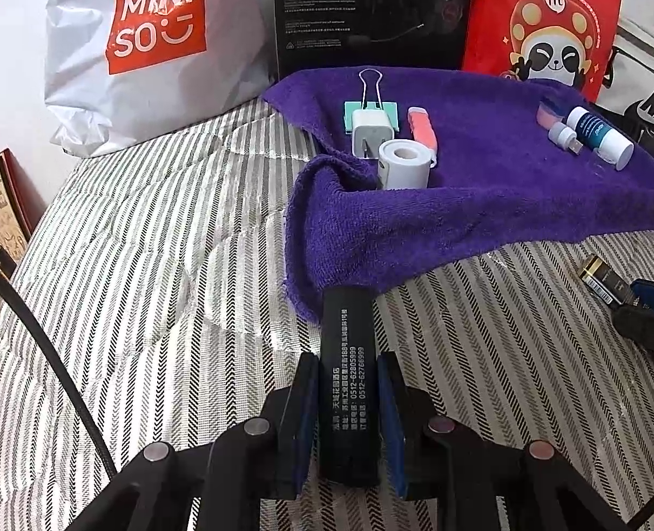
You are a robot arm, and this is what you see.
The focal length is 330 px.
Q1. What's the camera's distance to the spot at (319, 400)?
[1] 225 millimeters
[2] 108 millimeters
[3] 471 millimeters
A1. 2

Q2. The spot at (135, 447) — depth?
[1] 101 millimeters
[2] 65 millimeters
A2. 1

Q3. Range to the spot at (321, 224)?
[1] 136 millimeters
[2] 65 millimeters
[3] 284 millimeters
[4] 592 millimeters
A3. 1

